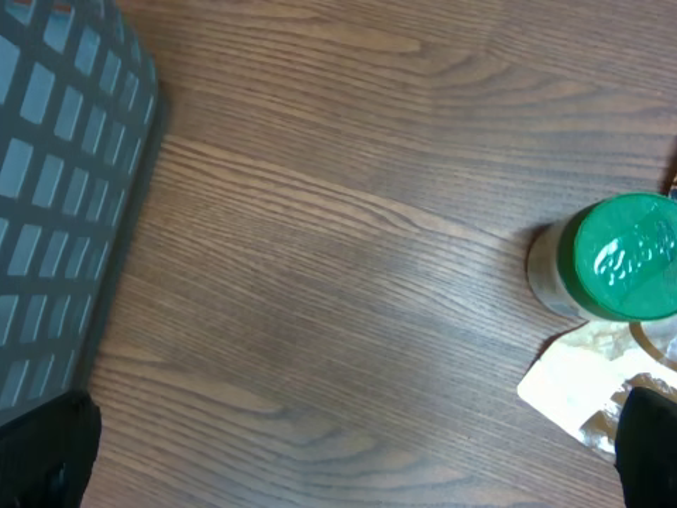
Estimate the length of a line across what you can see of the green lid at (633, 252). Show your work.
Real span ≈ 6.4 cm
Edge pixels: (633, 194), (633, 321)
Span in the image = 321 - 194 = 127 px
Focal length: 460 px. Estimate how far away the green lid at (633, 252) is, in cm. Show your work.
Depth = focal length * real span / span in the image = 460 * 6.4 / 127 = 23.2 cm
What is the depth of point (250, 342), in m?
0.33
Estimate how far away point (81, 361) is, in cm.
32.1
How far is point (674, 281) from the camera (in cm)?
22.4
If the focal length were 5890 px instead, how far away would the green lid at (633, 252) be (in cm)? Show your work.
Depth = focal length * real span / span in the image = 5890 * 6.4 / 127 = 296.8 cm
